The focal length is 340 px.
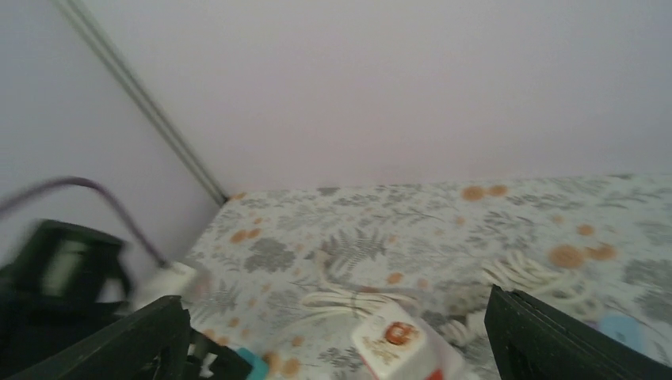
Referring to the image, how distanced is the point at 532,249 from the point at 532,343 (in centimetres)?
45.7

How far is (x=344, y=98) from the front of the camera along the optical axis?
590 millimetres

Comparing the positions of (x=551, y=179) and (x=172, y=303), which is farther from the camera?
(x=551, y=179)

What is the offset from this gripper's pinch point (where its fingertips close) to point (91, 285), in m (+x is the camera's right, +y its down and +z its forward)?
(-0.209, 0.044, 0.188)

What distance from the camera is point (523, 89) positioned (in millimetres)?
475

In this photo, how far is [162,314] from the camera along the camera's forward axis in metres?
0.085

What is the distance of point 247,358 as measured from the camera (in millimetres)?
473

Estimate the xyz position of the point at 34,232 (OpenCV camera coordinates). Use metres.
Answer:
(-0.238, 0.031, 0.265)

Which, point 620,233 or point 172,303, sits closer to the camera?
point 172,303

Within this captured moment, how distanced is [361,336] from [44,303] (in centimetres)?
26.1

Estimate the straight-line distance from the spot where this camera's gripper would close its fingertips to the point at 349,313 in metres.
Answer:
0.433

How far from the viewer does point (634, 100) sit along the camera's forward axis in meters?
0.437

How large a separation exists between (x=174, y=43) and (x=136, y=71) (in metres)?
0.153

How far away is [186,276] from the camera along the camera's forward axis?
0.357 meters

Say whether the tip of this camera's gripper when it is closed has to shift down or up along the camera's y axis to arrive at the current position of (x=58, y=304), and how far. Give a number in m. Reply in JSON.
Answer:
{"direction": "down", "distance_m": 0.055}

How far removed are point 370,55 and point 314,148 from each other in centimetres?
23.9

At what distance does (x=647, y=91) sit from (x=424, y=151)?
0.995 feet

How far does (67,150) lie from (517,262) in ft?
2.554

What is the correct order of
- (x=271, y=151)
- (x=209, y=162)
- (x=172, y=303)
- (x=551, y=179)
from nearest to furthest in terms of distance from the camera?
1. (x=172, y=303)
2. (x=551, y=179)
3. (x=271, y=151)
4. (x=209, y=162)

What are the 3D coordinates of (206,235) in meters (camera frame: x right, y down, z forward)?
(-0.312, 0.101, 0.807)

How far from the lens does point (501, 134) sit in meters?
0.535

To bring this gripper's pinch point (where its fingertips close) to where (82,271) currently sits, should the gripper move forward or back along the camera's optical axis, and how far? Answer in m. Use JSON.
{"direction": "forward", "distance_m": 0.182}

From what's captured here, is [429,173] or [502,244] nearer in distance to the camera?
[502,244]

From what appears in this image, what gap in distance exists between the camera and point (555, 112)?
48.2cm

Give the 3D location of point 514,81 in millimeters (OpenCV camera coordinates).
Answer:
(247, -155, 471)

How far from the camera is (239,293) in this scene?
62.5cm

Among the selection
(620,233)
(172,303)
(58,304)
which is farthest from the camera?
(620,233)
